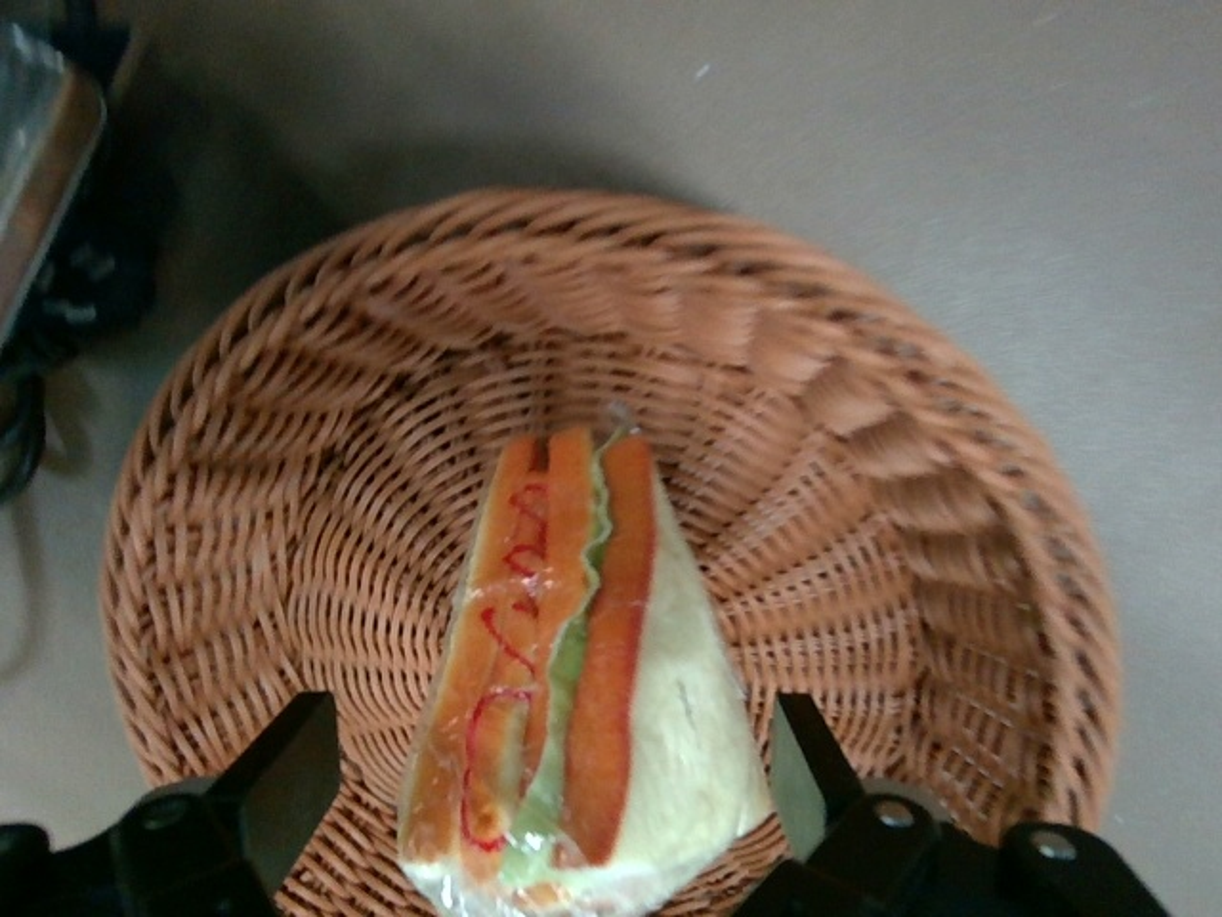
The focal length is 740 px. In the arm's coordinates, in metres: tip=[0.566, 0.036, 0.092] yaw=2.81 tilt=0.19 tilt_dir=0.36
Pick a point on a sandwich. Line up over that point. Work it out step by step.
Sandwich: pixel (575, 671)
Where the gripper would land: (561, 705)
Error right in the image ≈ 0.006 m
Error up in the image ≈ 0.015 m
Image right, in the arm's axes = (cos(yaw), sin(yaw)) = (cos(2.81), sin(2.81)) = (-0.946, 0.326)
Image up, in the arm's axes = (-sin(yaw), cos(yaw)) = (-0.326, -0.946)
Move = error right × image right + error up × image up = 0.006 × (-0.946, 0.326) + 0.015 × (-0.326, -0.946) = (-0.011, -0.012) m
Goal = tip + move = (0.566, 0.036) + (-0.011, -0.012) = (0.555, 0.024) m
Length of the move = √((-0.011)² + (-0.012)²) = 0.016 m
Lined up already (within 0.02 m)? 0.016 < 0.02, so yes
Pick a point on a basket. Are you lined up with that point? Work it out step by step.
Basket: pixel (898, 478)
Where the gripper would land: (561, 705)
Error right in the image ≈ 0.083 m
Error up in the image ≈ 0.034 m
Image right, in the arm's axes = (cos(yaw), sin(yaw)) = (cos(2.81), sin(2.81)) = (-0.946, 0.326)
Image up, in the arm's axes = (-sin(yaw), cos(yaw)) = (-0.326, -0.946)
Move = error right × image right + error up × image up = 0.083 × (-0.946, 0.326) + 0.034 × (-0.326, -0.946) = (-0.090, -0.005) m
Goal = tip + move = (0.566, 0.036) + (-0.090, -0.005) = (0.476, 0.031) m
Length of the move = √((-0.090)² + (-0.005)²) = 0.090 m
Lined up (within 0.02 m)? 0.090 ≥ 0.02, so no
